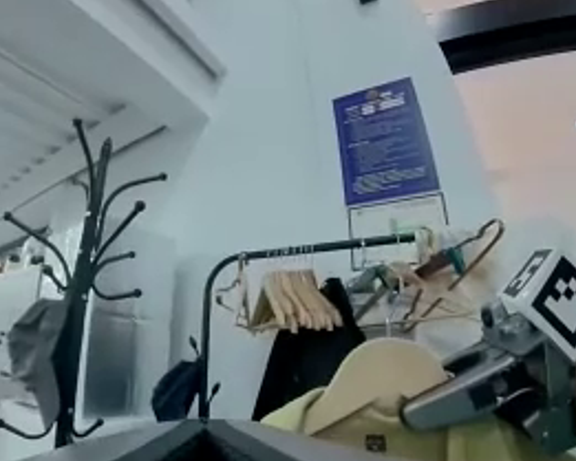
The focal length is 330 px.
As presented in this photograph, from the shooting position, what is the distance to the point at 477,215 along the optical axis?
96.3cm

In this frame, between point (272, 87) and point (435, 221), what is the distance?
91.3 centimetres

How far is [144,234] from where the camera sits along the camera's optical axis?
3.672ft

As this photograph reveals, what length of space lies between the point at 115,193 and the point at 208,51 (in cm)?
111.9

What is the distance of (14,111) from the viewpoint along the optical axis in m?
1.593

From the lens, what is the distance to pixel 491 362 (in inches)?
10.11

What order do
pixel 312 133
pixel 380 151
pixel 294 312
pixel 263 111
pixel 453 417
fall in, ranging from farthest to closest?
pixel 263 111 > pixel 312 133 > pixel 380 151 > pixel 294 312 > pixel 453 417

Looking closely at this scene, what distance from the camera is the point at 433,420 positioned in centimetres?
25.2

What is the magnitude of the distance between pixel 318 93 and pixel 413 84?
0.363 m

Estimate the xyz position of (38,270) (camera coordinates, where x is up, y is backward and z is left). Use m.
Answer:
(-0.151, -1.088, 0.995)

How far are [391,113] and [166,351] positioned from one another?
1.171 meters

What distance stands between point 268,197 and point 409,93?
0.629 meters

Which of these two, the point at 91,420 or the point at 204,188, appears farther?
the point at 204,188

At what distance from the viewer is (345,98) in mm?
1269

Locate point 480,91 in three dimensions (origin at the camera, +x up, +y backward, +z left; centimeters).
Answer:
(57.6, -134.3, -82.0)

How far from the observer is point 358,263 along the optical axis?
3.429 ft

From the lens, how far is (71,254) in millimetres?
1018

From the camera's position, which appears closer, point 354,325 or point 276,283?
point 354,325

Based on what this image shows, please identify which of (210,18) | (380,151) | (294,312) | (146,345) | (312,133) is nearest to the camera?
(294,312)

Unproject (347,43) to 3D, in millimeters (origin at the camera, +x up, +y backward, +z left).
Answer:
(782, -1357, -276)

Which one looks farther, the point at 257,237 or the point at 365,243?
the point at 257,237

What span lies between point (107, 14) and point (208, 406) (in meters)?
1.441

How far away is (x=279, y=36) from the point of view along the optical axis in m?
1.562
